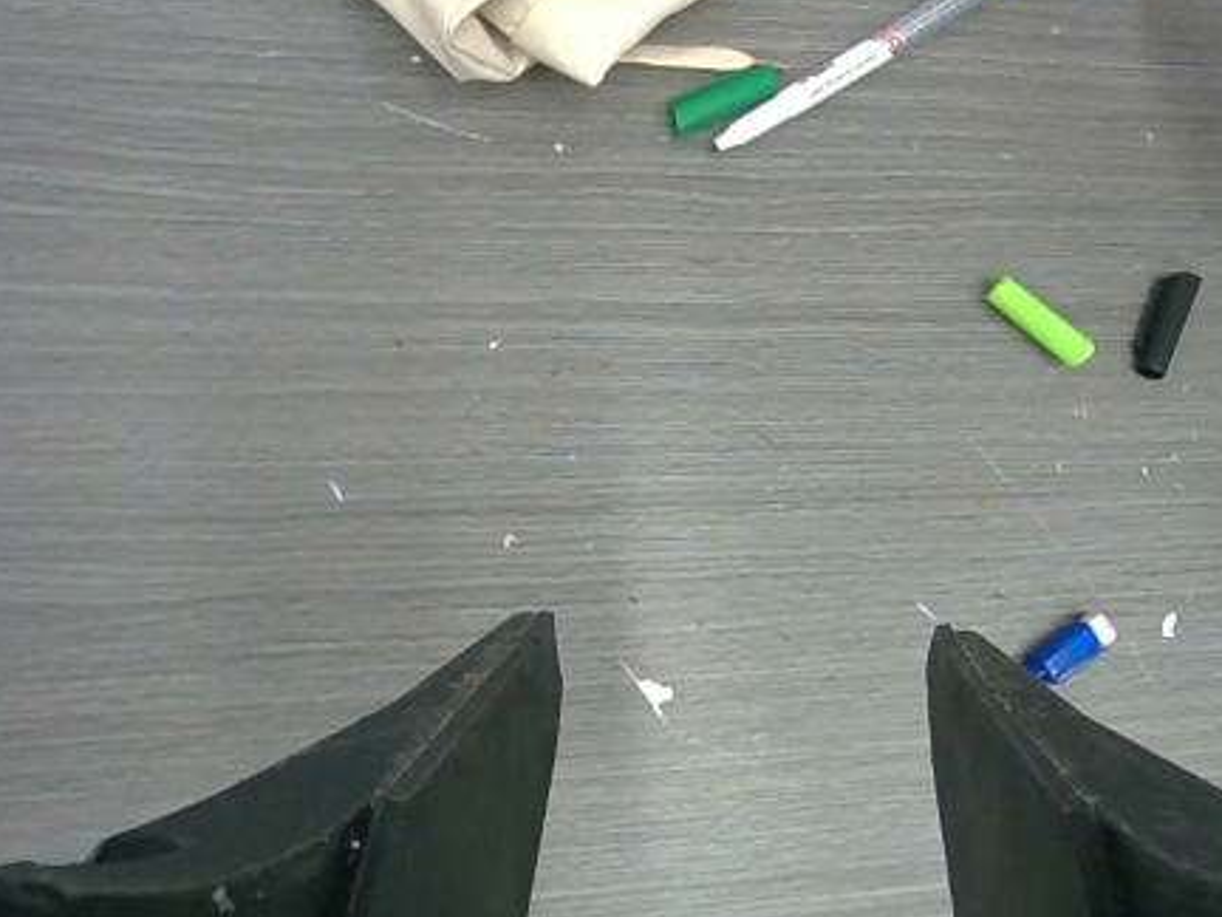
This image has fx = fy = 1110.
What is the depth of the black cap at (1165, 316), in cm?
42.4
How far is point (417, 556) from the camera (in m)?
0.357
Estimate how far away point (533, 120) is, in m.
0.379
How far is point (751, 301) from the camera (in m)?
0.387
